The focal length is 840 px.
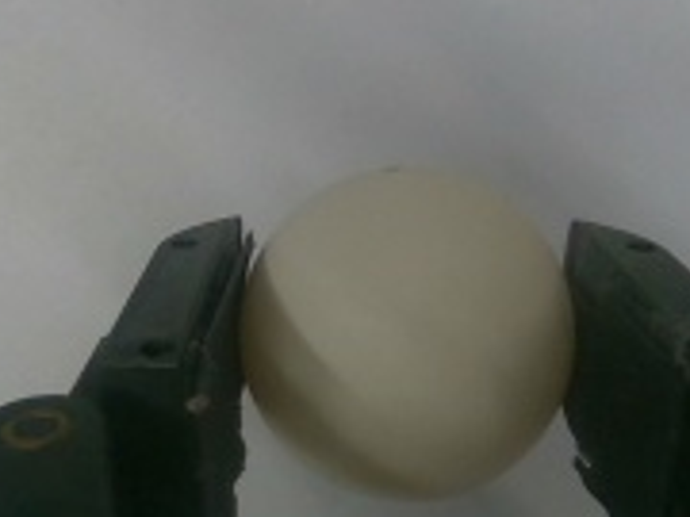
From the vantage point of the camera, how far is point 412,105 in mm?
168

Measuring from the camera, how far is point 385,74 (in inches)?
6.64

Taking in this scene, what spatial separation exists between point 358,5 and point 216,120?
0.04m

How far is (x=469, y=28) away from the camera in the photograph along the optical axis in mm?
171

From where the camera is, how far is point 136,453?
7.4cm

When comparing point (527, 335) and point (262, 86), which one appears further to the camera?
point (262, 86)

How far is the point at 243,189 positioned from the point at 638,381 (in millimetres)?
99

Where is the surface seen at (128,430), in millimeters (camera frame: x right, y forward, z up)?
(-19, 73, -15)

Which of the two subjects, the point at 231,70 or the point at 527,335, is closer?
the point at 527,335

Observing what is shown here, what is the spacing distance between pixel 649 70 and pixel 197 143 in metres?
0.09

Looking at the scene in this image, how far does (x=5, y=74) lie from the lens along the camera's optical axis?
16.6 cm

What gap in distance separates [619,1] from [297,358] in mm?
124

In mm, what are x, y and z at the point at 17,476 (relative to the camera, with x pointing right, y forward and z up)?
(-25, 63, -17)

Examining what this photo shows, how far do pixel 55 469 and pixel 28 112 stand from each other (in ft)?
0.39

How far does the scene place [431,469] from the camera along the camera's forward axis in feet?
0.28

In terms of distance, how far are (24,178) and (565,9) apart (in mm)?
115

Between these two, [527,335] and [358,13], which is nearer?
[527,335]

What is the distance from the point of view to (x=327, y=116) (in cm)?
16.7

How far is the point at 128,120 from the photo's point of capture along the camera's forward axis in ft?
0.54

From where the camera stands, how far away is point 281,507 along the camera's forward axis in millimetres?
153

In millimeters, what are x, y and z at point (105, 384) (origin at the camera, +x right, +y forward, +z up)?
(-21, 73, -11)
